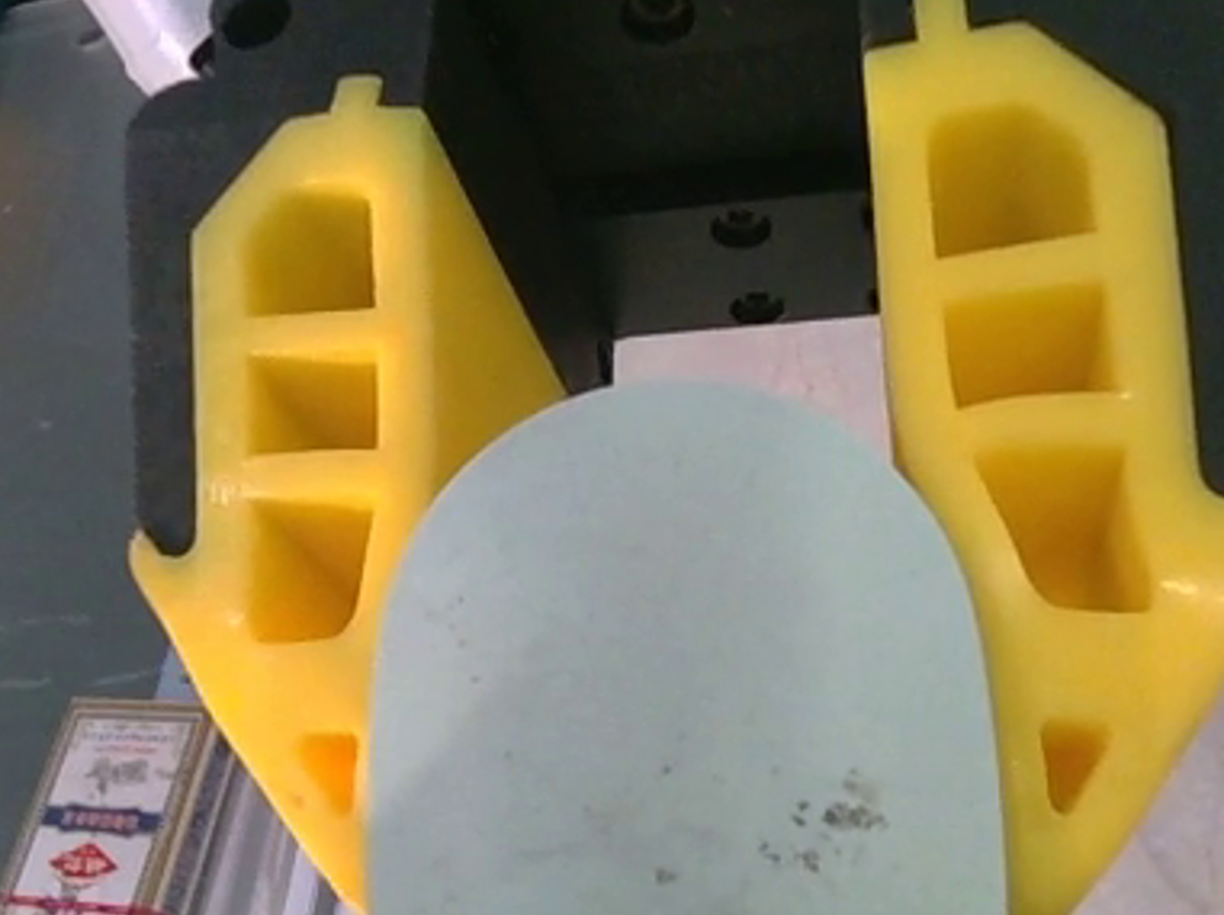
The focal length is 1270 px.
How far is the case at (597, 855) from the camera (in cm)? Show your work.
Real size: about 3.8 cm
Endpoints: (367, 855), (1003, 855)
Size in the image = 1003 - 367 = 636 px
Depth = focal length * real size / size in the image = 1270 * 3.8 / 636 = 7.6 cm
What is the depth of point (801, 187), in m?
0.13
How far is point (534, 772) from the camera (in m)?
0.08
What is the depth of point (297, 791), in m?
0.10
